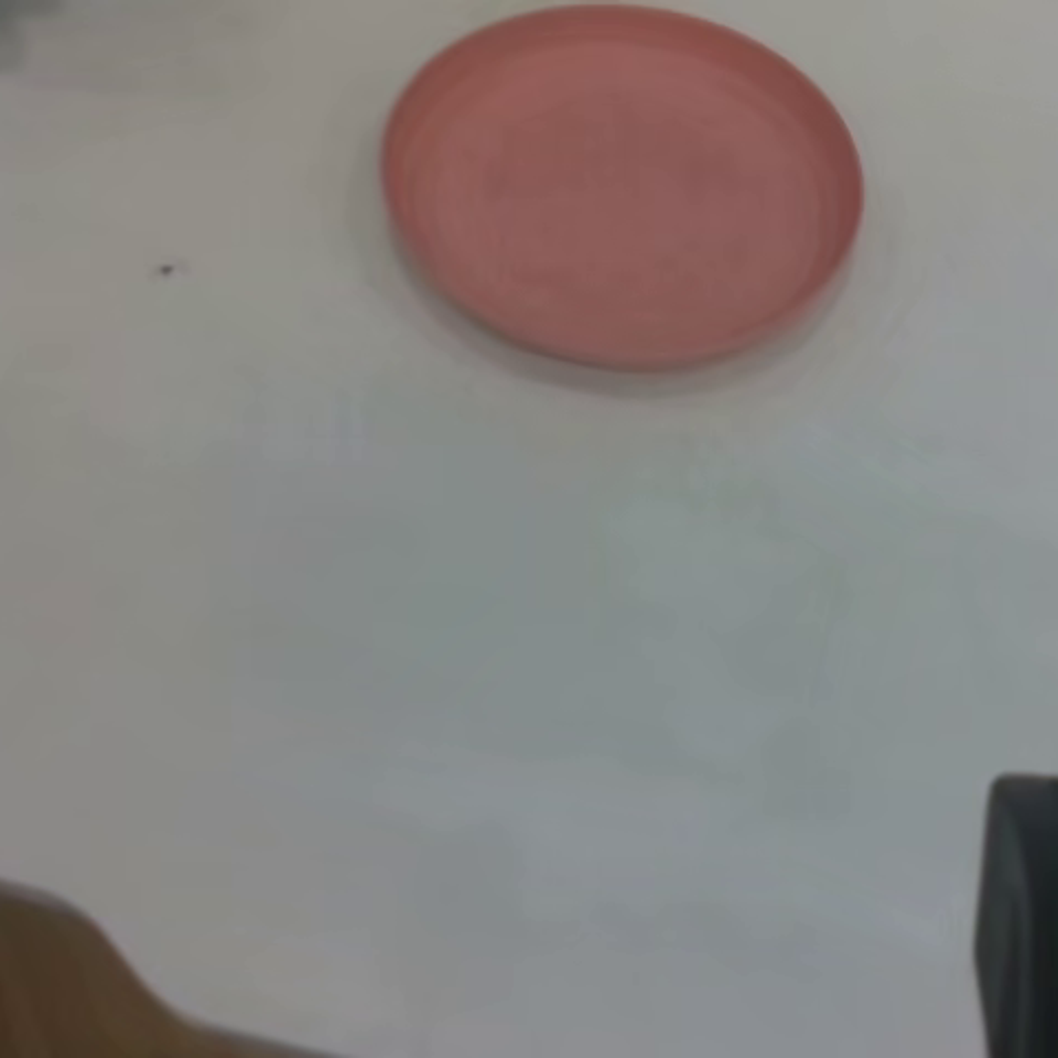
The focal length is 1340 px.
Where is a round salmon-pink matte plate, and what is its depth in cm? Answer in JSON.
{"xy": [627, 186], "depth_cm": 58.4}
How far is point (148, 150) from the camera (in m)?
0.57
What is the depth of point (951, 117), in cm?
62.9
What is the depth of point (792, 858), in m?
0.44
